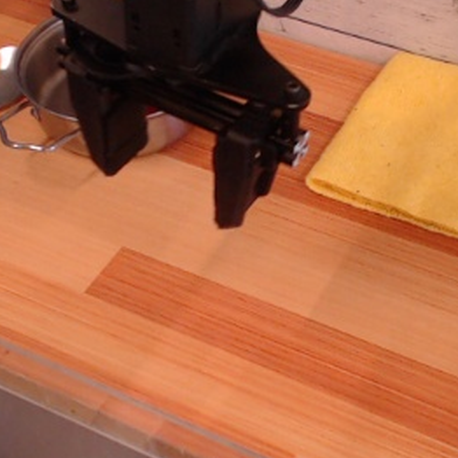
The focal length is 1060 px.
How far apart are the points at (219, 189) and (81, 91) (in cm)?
6.1
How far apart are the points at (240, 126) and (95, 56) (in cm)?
6.2
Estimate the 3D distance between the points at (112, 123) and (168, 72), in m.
0.05
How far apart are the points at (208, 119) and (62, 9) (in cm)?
6.5
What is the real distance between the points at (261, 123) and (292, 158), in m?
0.02
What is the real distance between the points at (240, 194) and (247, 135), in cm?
2.6
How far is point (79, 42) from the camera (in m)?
0.38
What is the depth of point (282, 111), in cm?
34.5
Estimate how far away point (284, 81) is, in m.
0.35
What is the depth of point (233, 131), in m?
0.35
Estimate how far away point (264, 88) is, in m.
0.35
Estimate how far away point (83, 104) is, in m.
0.39
